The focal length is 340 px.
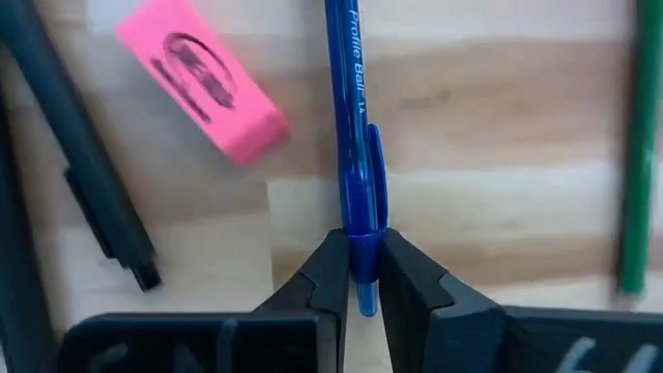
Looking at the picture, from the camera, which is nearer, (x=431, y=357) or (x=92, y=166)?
(x=431, y=357)

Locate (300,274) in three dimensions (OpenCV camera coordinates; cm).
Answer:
(-0.7, 1.9, 7.5)

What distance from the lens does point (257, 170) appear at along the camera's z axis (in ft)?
0.351

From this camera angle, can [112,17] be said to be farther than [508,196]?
No

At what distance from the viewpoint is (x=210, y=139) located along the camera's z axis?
0.104 metres

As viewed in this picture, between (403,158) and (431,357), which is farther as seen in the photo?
(403,158)

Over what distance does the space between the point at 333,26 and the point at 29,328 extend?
0.416 ft

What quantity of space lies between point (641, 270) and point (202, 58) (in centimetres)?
17.2

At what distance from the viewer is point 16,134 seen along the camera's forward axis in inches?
3.81

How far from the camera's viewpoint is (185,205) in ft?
0.346

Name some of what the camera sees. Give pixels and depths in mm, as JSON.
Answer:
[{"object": "black pen", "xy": [85, 177], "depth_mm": 95}, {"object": "pink block eraser", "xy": [203, 79], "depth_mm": 97}, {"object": "slim blue pen", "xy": [350, 135], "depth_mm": 96}]

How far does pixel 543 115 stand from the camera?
117mm

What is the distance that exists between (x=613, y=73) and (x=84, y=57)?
0.174 metres

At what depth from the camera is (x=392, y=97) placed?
4.30 inches

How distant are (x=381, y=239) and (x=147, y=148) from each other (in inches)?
2.99

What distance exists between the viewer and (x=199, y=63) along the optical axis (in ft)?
0.315

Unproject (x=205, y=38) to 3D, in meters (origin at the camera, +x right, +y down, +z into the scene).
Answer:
(-0.037, -0.043, 0.095)

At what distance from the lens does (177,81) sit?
96mm
